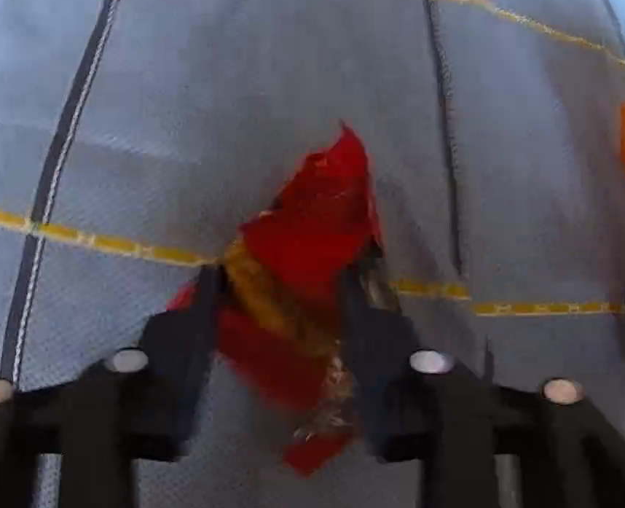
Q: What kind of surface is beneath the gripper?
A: It is a blue-grey fabric-like surface with dark stripes and yellow lines across it.
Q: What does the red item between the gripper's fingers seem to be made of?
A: It seems to be made of thin, shiny plastic or foil, like a wrapper.
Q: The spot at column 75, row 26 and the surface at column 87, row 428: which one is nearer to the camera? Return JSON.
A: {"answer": "surface at column 87, row 428"}
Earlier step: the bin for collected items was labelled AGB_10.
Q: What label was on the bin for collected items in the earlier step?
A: The bin was labelled AGB_10.
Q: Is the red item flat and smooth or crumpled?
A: The red item looks crumpled.
